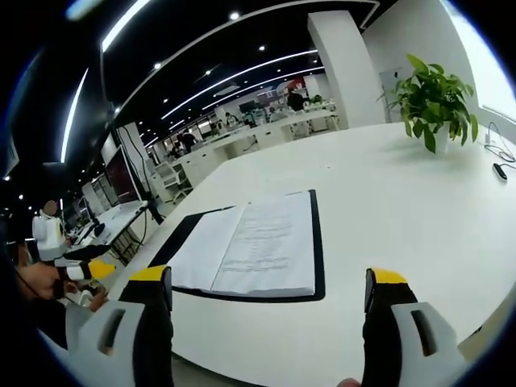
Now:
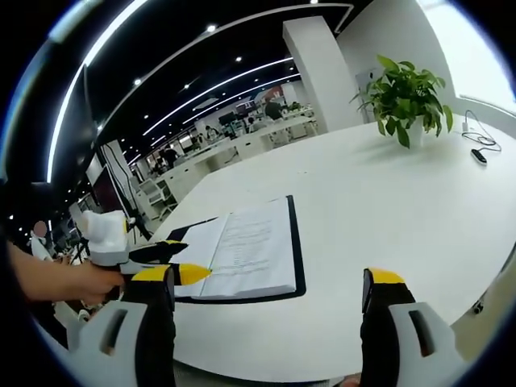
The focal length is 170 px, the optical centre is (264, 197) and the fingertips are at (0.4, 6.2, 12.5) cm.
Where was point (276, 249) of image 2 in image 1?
[295, 247]
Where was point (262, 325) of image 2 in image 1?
[276, 327]
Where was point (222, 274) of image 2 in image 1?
[236, 269]
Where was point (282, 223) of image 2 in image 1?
[303, 219]
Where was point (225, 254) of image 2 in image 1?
[240, 247]
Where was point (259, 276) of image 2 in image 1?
[276, 274]
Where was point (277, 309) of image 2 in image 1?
[294, 311]
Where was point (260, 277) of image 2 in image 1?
[276, 276]
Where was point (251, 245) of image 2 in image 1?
[269, 240]
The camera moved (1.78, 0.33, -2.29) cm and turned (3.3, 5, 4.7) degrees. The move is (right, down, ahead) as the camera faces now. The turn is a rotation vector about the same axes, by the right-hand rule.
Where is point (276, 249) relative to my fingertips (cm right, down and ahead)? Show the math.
In image 1: (295, 247)
Lens distortion: too large to triangulate
Estimated depth ≈ 32.1 cm
Right of the camera ≈ 2.2 cm
Down from the camera ≈ 10.3 cm
Offset = (right, down, depth) − fingertips = (2.2, 10.3, 32.1) − (0.4, 6.2, 12.5) = (1.8, 4.1, 19.6) cm
If I closed now, would that point be between the fingertips? no
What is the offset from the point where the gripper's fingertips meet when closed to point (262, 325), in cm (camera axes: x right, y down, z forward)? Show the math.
In image 1: (276, 327)
Lens distortion: too large to triangulate
Estimated depth ≈ 20.0 cm
Right of the camera ≈ -0.4 cm
Down from the camera ≈ 19.0 cm
Offset = (right, down, depth) − fingertips = (-0.4, 19.0, 20.0) − (0.4, 6.2, 12.5) = (-0.8, 12.8, 7.5) cm
If I closed now, would that point be between the fingertips? no
